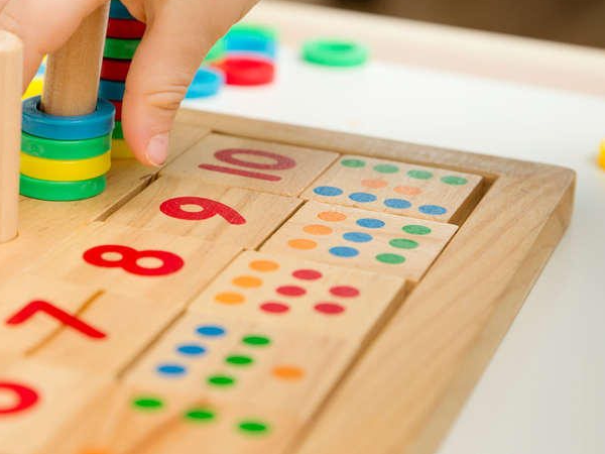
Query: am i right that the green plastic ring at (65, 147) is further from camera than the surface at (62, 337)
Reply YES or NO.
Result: YES
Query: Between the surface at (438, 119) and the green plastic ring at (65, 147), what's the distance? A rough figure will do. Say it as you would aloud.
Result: Seventeen centimetres
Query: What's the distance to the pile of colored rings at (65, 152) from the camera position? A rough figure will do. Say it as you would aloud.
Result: Forty-six centimetres
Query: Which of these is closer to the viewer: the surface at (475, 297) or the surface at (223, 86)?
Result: The surface at (475, 297)
